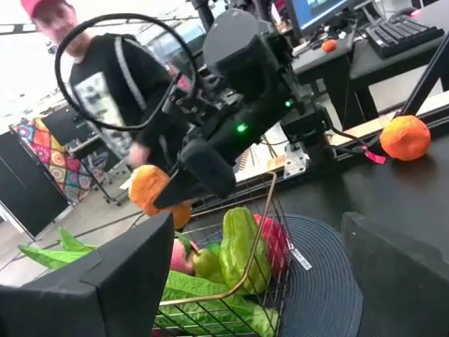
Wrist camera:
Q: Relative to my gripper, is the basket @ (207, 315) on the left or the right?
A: Left
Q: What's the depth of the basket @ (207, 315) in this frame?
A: 34.6 centimetres
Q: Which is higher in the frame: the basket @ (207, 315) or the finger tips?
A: The finger tips
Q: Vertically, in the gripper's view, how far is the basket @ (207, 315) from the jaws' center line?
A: Down by 21.8 centimetres
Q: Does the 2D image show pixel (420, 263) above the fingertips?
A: No
